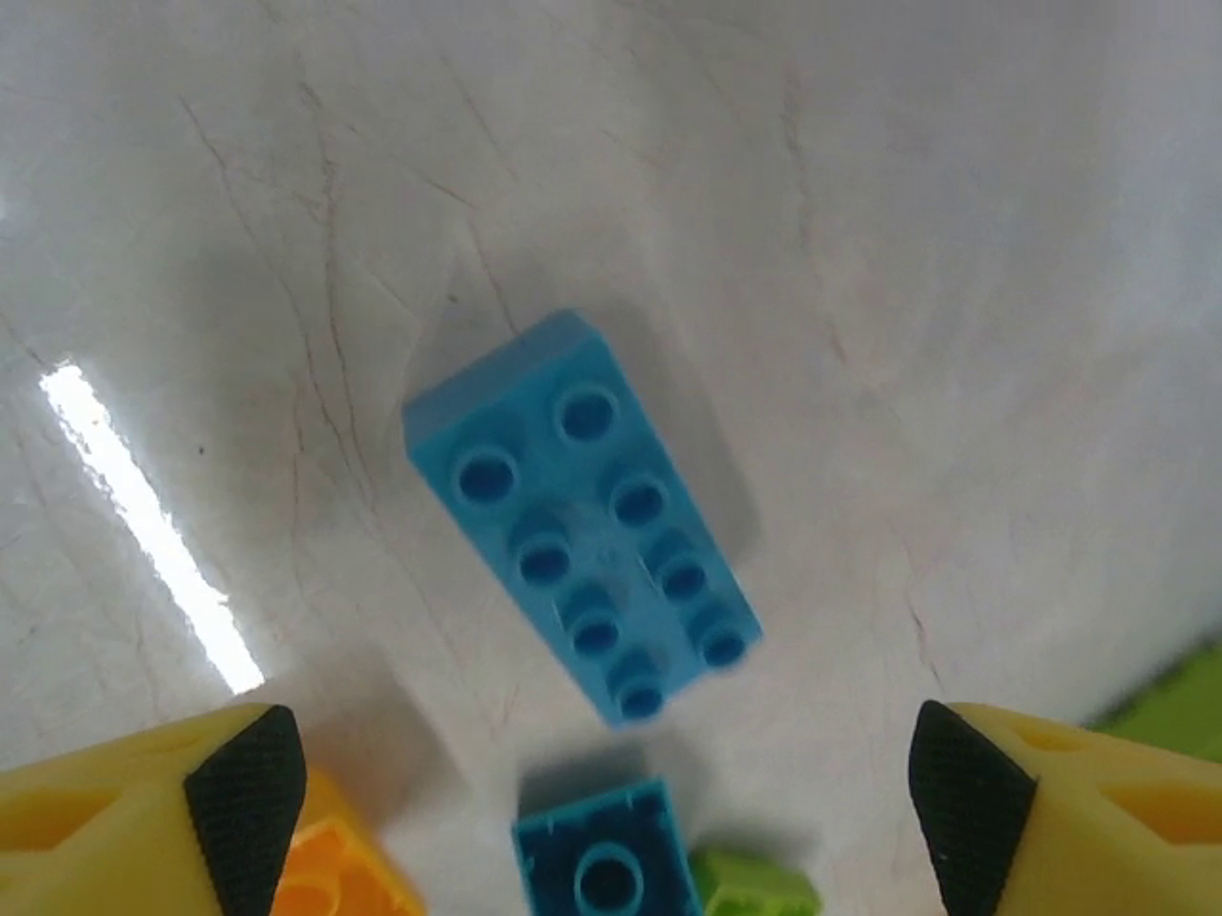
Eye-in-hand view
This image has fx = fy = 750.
Operator: If a portrait-mode effect kept the foreground crisp and blurred the background, which of the green brick near (x=739, y=886) or the blue lego brick near (x=537, y=447) would end up sharper?
Options: the green brick | the blue lego brick
Robot: the blue lego brick
Operator: For a person standing opposite the camera and facing it, which side of the blue lego brick near (x=537, y=447) is the green brick near (x=739, y=886) on from their point of view, left or right?
Options: left | right
Robot: left
Operator: In a top-to-bottom list of what's in the photo, would the blue lego brick near (x=537, y=447) be placed ahead of the green brick near (x=739, y=886)?
Options: no | yes
Robot: yes
Operator: If someone named the wrong side of the blue lego brick near (x=537, y=447) for the green brick near (x=739, y=886) from the camera's view, which side would the error say: right or left?
Options: left | right
Robot: left
